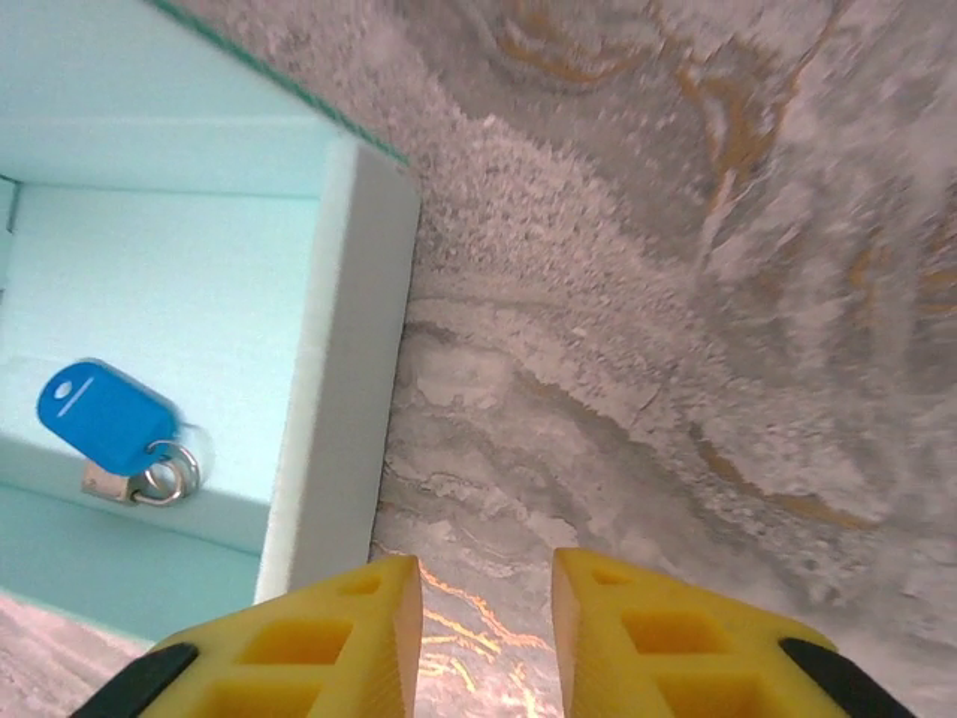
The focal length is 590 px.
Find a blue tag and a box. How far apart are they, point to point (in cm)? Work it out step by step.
Blue tag: at (91, 404), depth ~ 16.9 cm
Box: at (207, 232), depth ~ 16.9 cm
Offset in the image plane ~ 6.0 cm
Depth offset = 16.9 - 16.9 = 0.0 cm
Straight-line distance = sqrt(offset in the image plane**2 + depth offset**2) = sqrt(6.0**2 + 0.0**2) = 6.0 cm
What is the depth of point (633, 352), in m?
0.132
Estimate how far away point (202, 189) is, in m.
0.165
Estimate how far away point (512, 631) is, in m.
0.137
